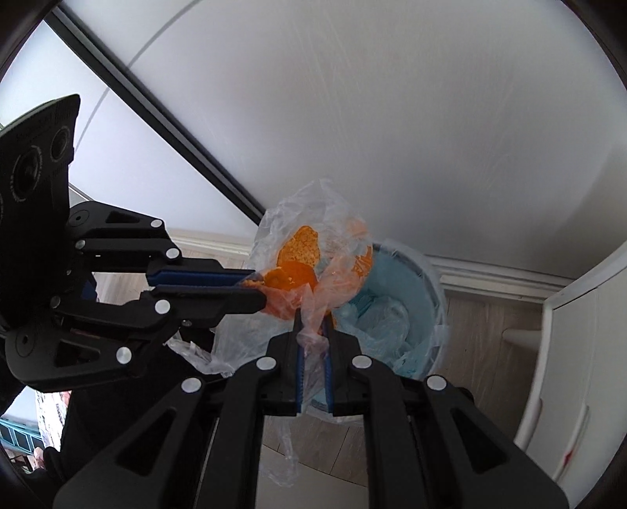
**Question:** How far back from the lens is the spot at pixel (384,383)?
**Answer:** ~6.5 cm

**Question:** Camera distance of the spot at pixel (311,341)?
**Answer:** ~9.8 cm

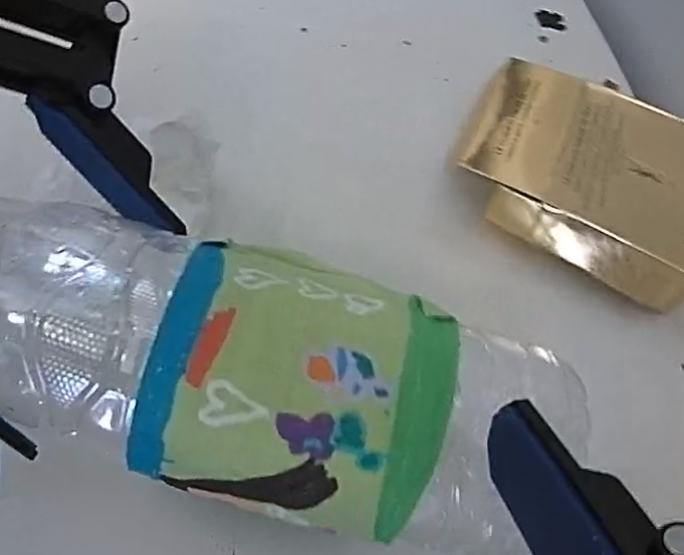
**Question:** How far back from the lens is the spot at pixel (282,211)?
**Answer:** ~24.2 cm

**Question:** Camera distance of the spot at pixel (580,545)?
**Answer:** ~8.3 cm

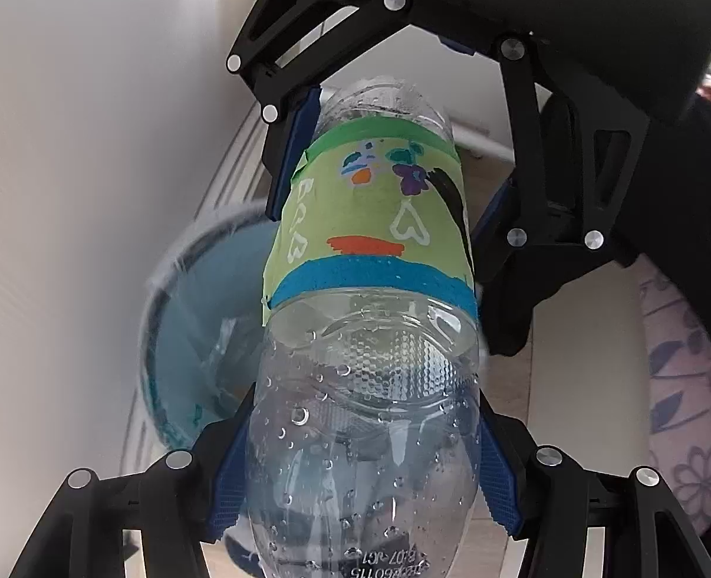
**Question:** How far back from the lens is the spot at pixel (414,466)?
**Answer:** ~7.1 cm

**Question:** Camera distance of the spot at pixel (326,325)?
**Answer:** ~8.5 cm

